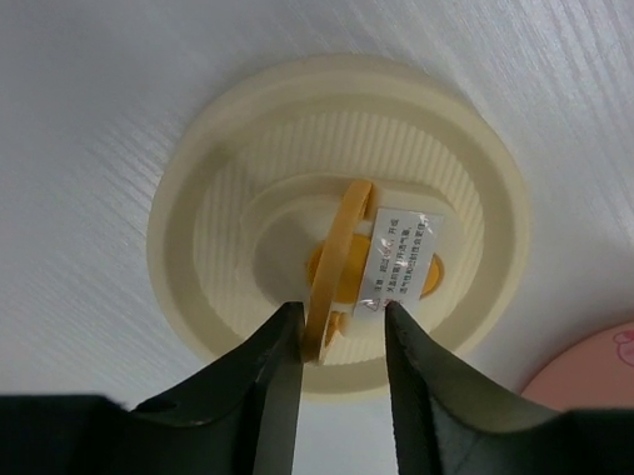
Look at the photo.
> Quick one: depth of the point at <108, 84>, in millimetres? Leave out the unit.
132
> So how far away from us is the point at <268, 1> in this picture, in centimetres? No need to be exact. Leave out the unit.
12
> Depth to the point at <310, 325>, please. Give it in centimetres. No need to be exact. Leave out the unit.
13
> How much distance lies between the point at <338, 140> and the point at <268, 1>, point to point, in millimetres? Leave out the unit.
40
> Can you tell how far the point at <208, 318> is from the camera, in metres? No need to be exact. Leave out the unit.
0.16
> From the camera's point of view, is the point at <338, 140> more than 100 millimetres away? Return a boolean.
true
